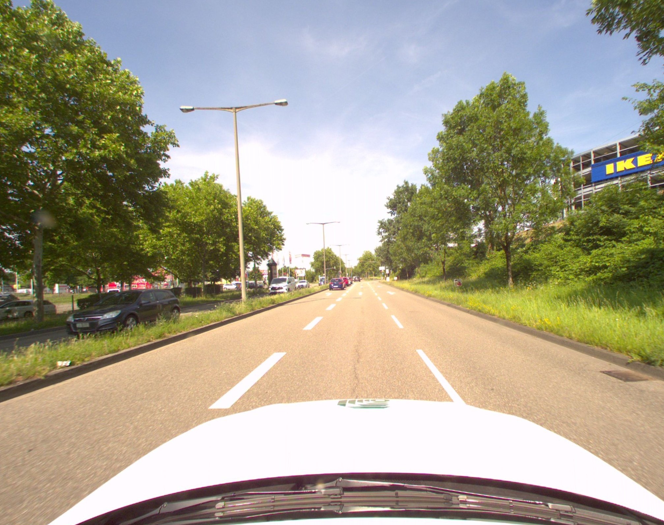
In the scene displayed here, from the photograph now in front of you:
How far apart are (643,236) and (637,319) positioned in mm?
11546

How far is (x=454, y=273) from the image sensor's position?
36.4 metres

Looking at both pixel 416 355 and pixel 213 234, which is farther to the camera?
pixel 213 234

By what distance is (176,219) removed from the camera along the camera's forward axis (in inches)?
1051

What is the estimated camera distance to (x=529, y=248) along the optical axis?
2699 cm

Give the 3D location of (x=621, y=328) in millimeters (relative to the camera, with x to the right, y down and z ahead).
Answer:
(5331, 1185, 5369)

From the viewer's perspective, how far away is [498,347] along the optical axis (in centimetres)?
633

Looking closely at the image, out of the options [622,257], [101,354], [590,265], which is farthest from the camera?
[590,265]

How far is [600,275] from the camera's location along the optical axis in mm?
11911

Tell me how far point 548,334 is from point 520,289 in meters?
10.8

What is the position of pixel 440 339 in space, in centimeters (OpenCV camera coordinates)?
(265, 185, 745)

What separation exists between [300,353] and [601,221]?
17383 millimetres

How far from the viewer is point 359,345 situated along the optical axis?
7.19 m

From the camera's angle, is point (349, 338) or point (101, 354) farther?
point (349, 338)

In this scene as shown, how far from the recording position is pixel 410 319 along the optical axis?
440 inches

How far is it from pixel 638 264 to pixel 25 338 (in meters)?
23.0

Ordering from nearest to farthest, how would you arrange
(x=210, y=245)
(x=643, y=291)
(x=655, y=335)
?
(x=655, y=335) < (x=643, y=291) < (x=210, y=245)

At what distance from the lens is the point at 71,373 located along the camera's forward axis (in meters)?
5.57

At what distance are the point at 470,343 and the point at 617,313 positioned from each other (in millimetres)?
3527

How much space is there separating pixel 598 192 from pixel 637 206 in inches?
93.4

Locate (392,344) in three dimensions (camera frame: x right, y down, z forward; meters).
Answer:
(1.42, 1.85, 7.16)

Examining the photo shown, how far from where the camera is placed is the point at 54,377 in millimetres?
5278

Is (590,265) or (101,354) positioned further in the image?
(590,265)
